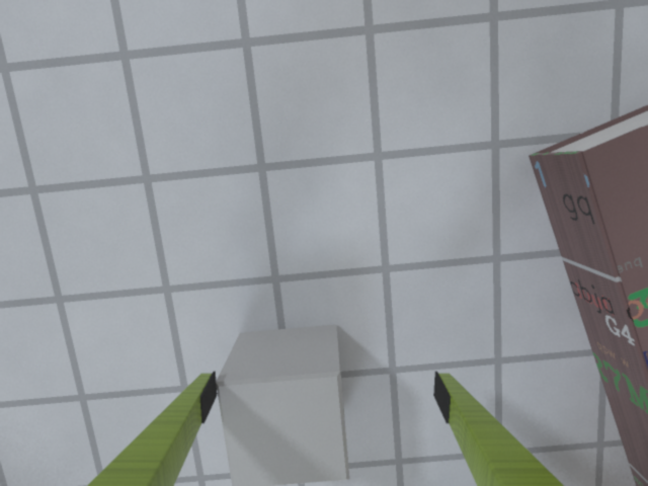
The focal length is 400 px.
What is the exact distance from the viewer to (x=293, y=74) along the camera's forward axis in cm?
14.6

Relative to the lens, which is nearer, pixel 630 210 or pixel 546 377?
pixel 630 210

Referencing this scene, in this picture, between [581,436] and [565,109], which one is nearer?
[565,109]

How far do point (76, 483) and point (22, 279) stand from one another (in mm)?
96

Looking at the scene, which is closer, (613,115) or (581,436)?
(613,115)

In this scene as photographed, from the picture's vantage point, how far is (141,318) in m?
0.16

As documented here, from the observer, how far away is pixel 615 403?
0.545ft

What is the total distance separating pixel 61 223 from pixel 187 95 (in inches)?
2.79

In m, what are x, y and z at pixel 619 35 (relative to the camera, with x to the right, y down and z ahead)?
(0.106, -0.074, 0.143)

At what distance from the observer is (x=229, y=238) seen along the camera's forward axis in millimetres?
157

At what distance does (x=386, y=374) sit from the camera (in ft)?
0.55

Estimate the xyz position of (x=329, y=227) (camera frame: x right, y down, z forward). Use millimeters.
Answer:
(2, -6, 157)

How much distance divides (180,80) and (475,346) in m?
0.16

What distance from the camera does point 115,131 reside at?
5.88 inches

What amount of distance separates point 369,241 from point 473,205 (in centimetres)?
4.3

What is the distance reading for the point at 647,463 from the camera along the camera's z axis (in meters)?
0.16

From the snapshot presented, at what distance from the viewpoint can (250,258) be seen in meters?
0.16
